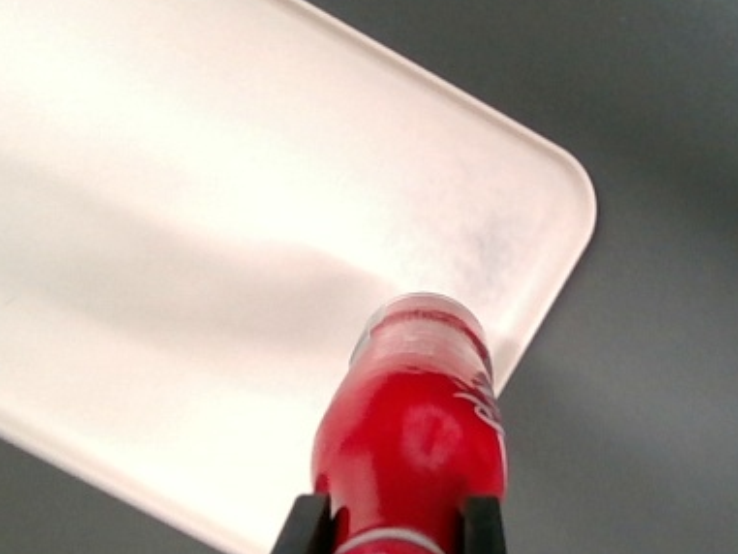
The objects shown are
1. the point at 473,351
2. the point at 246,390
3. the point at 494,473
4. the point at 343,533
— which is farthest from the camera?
the point at 246,390

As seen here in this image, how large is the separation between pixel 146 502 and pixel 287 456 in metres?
0.08

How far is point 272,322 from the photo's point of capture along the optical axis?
15.55 inches

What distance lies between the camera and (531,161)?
1.232 feet

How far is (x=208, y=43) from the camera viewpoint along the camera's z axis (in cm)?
38.0

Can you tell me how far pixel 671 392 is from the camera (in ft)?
1.27

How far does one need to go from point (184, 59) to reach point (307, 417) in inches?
7.63

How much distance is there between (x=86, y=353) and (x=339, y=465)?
0.28 m

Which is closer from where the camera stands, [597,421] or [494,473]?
[494,473]

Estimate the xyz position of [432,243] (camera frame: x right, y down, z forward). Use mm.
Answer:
(33, -17, 384)

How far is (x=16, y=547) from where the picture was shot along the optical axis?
42.1 centimetres

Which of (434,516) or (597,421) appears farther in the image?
(597,421)

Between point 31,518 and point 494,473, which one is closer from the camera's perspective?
point 494,473

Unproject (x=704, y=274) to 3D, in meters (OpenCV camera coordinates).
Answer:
(0.176, -0.002, 0.378)

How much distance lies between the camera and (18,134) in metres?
0.39

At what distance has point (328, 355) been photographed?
0.40m

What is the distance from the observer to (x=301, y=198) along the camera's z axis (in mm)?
386

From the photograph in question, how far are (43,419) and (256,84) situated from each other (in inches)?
8.26

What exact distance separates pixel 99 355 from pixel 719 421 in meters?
0.33

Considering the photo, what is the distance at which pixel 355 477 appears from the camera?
0.15 m

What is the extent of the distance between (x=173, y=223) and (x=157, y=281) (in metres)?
0.03

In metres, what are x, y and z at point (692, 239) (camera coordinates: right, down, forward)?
(0.169, -0.020, 0.376)

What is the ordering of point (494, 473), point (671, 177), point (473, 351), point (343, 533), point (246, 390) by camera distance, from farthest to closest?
point (246, 390), point (671, 177), point (473, 351), point (494, 473), point (343, 533)
